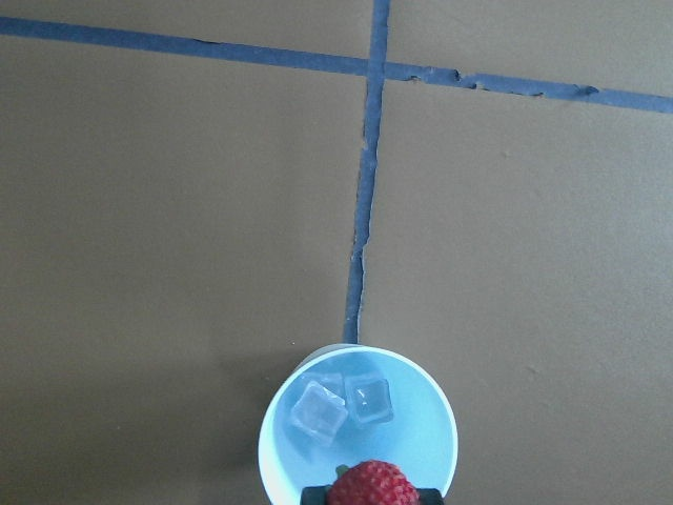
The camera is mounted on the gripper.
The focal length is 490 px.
**Question:** Estimate the ice at 319,415's real width, not how big it looks in the image. Tell me briefly.
**Answer:** About 2.7 cm across.

**Question:** Give me the depth of the ice at 319,415. Answer in a sentence.
**Answer:** I'd estimate 26.1 cm.

